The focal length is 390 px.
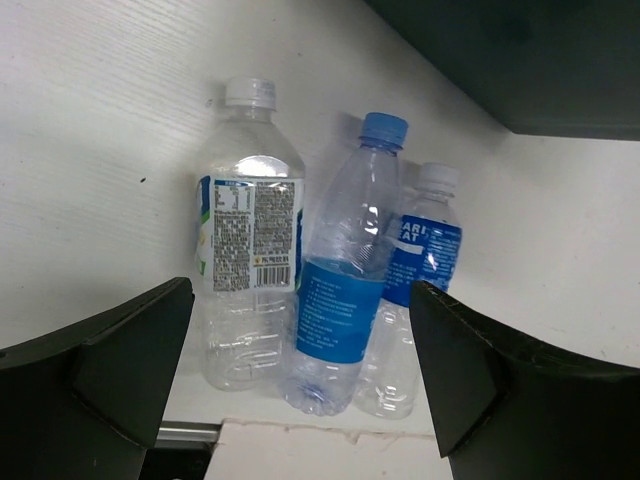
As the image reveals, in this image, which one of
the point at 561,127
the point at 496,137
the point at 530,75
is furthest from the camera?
the point at 496,137

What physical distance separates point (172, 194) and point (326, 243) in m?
0.112

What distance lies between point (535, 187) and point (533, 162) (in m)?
0.028

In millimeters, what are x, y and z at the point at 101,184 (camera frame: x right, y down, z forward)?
(-135, -38, 249)

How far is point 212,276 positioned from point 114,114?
0.391 ft

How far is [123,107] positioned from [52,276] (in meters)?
0.117

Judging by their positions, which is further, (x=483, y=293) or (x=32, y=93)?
(x=483, y=293)

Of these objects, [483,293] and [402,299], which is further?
[483,293]

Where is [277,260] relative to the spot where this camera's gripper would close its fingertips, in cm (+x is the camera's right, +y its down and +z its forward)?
(-1.6, -0.7, 9.3)

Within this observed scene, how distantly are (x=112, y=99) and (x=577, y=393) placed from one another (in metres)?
0.269

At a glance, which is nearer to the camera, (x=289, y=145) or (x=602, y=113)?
(x=289, y=145)

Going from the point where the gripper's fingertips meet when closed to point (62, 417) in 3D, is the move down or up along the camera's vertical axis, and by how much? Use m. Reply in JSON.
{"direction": "down", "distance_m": 0.017}

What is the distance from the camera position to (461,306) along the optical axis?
0.114 m

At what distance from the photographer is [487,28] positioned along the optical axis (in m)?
0.241

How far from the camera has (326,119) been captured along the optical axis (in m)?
0.301

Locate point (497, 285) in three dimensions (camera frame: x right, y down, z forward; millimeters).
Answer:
(202, 45, 427)

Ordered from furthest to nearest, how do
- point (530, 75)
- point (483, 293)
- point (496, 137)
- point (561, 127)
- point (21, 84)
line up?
point (483, 293) → point (496, 137) → point (561, 127) → point (530, 75) → point (21, 84)

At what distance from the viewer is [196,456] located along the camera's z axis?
0.315 metres

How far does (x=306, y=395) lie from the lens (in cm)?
28.8

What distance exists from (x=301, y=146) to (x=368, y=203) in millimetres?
68

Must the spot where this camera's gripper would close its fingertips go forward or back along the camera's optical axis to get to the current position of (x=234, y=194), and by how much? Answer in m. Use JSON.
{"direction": "forward", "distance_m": 0.073}

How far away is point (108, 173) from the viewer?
0.817 ft

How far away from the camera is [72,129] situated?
9.27 inches

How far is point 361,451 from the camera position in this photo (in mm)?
397

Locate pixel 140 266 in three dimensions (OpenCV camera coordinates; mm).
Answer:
(-119, 16, 270)

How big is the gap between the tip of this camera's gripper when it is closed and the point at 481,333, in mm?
74

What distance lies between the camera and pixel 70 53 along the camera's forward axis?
0.226 metres
